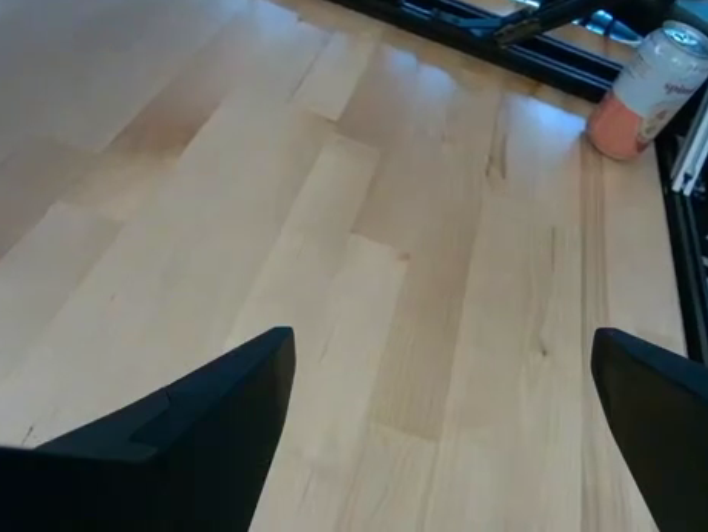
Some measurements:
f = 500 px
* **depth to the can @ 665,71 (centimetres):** 43.6
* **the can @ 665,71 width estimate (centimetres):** 6.3
